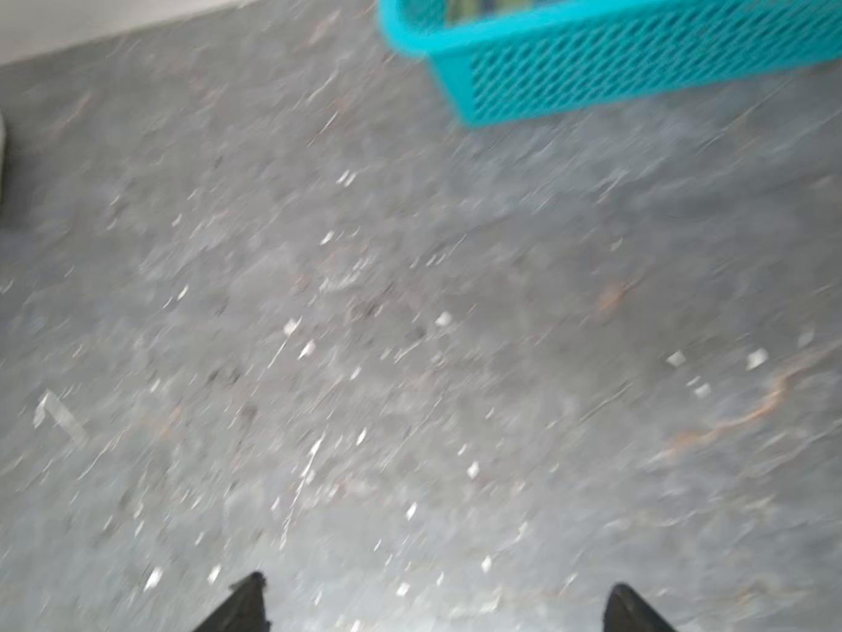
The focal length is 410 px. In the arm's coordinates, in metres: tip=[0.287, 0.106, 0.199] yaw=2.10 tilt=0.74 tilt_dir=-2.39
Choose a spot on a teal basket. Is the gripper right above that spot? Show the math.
Teal basket: at (636, 63)
Where the gripper would land: (489, 519)
Error right in the image ~ 0.110 m
Error up in the image ~ 0.275 m
Image right, in the arm's axes = (cos(yaw), sin(yaw)) = (cos(2.10), sin(2.10)) = (-0.505, 0.863)
Image up, in the arm's axes = (-sin(yaw), cos(yaw)) = (-0.863, -0.505)
Move = error right * image right + error up * image up = 0.110 * (-0.505, 0.863) + 0.275 * (-0.863, -0.505) = (-0.293, -0.044) m
Goal = tip + move = (0.287, 0.106) + (-0.293, -0.044) = (-0.006, 0.062) m
Length of the move = sqrt((-0.293)**2 + (-0.044)**2) = 0.296 m
Lined up (within 0.02 m)? 0.296 >= 0.02, so no
